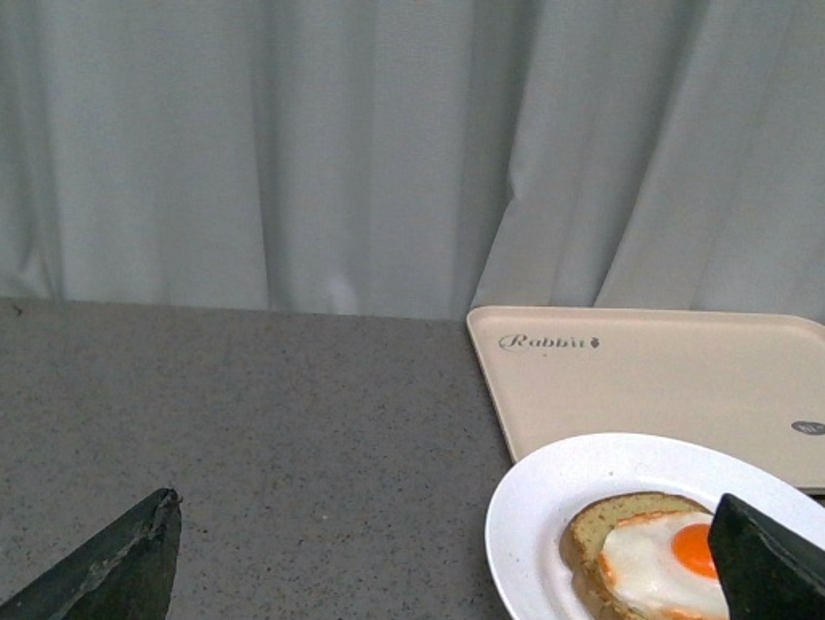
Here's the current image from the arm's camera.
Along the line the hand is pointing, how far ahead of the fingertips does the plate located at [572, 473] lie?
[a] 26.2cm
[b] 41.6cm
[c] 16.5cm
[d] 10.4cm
[a] 26.2cm
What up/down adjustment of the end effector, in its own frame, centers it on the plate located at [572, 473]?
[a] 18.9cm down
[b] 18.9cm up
[a] 18.9cm down
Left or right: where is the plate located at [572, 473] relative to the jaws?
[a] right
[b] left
[a] right
